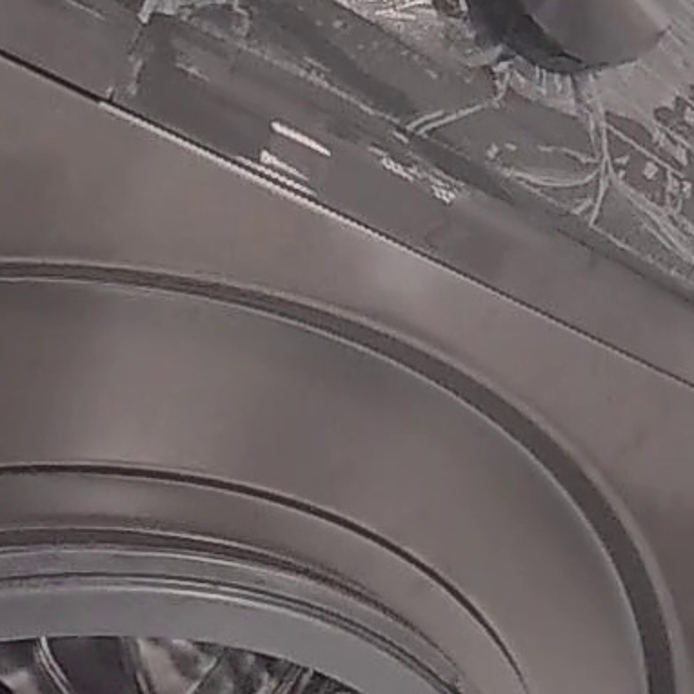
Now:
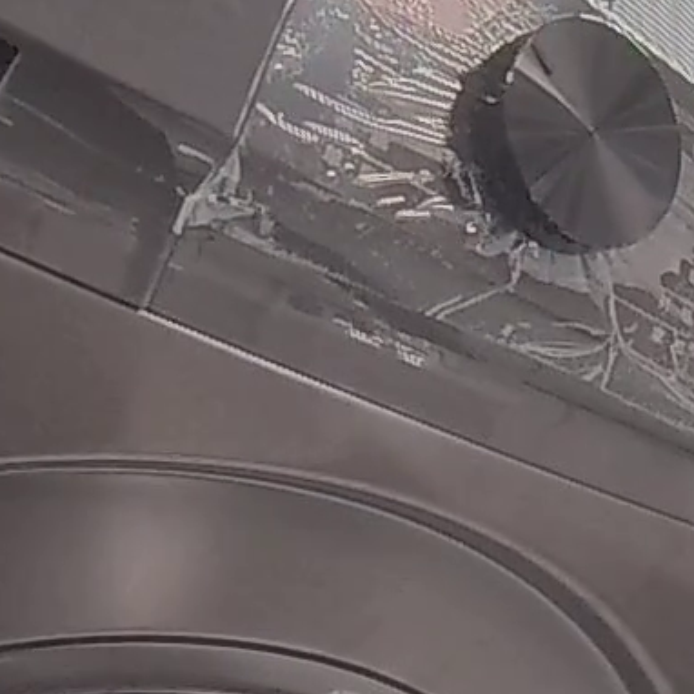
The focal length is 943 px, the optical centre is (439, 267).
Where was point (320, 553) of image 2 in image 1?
[295, 382]
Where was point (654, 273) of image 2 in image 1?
[648, 105]
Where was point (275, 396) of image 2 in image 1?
[249, 206]
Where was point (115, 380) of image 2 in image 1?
[82, 180]
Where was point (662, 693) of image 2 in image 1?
[648, 560]
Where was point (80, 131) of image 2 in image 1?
out of view
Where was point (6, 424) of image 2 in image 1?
out of view
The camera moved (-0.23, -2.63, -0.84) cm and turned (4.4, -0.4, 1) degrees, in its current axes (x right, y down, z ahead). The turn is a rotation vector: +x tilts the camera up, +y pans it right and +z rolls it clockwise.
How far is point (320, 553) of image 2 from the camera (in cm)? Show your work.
In image 1: (295, 382)
Lens distortion: too large to triangulate
Depth ~ 22.8 cm
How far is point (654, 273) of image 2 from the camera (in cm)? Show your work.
In image 1: (648, 105)
Lens distortion: small
With the camera's turn undone = (648, 105) rotated by (-4.4, 0.4, -1) degrees = (651, 175)
Parallax in y = 175 - 273 = -98 px
Pixels from centre = 175 - 267 = -92 px
Depth = (focal length * move down - pixels from centre * move ahead) / parallax = (943 * (-2.63) - (-92) * (-0.84)) / (-98) = (-2480.09 - 77.28) / (-98) = -2557.37 / (-98) = 26.1 cm
